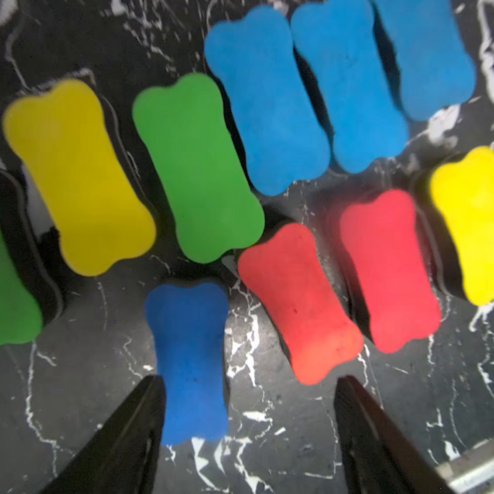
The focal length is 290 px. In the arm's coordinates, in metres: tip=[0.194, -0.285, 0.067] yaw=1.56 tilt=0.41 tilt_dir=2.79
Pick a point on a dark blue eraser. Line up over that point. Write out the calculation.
Dark blue eraser: pixel (189, 360)
Where the gripper would land: (236, 320)
Offset right in the image: about -0.023 m
Offset up in the image: about -0.008 m
Image right, in the arm's axes = (cos(yaw), sin(yaw)) = (cos(1.56), sin(1.56)) = (0.011, 1.000)
Image up, in the arm's axes = (-sin(yaw), cos(yaw)) = (-1.000, 0.011)
Move = offset right * image right + offset up * image up = -0.023 * (0.011, 1.000) + (-0.008) * (-1.000, 0.011) = (0.008, -0.023) m
Target = tip + move = (0.194, -0.285) + (0.008, -0.023) = (0.202, -0.308) m
Length of the move = sqrt(0.008^2 + (-0.023)^2) = 0.024 m
Lined up before moving (within 0.02 m)? 0.024 >= 0.02, so no
